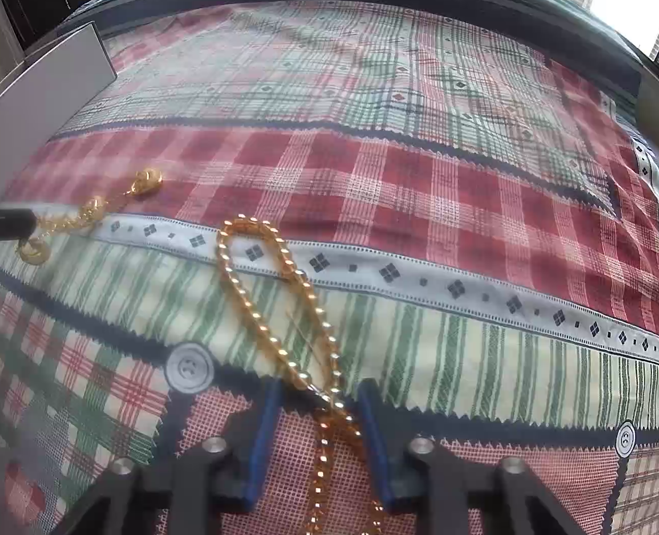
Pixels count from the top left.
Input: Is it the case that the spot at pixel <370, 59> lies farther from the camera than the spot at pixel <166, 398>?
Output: yes
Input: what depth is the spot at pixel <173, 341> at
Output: 4.9 in
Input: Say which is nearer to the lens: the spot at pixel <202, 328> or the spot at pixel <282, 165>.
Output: the spot at pixel <202, 328>
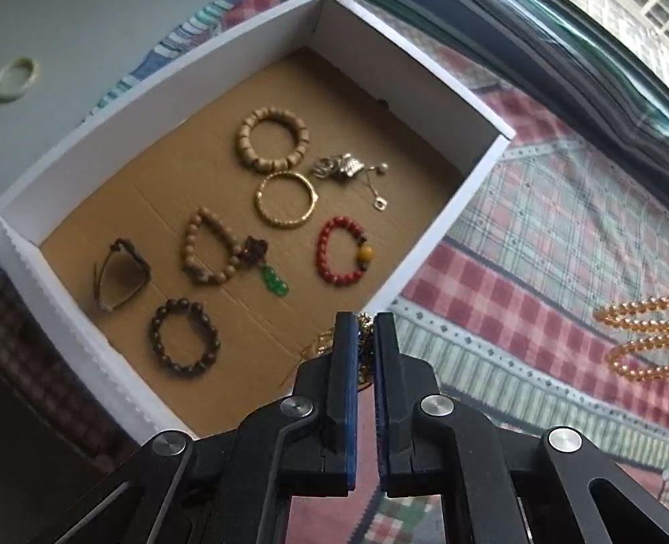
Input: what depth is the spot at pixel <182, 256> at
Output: 15.4 in
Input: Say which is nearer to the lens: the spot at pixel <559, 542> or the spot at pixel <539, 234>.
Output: the spot at pixel <559, 542>
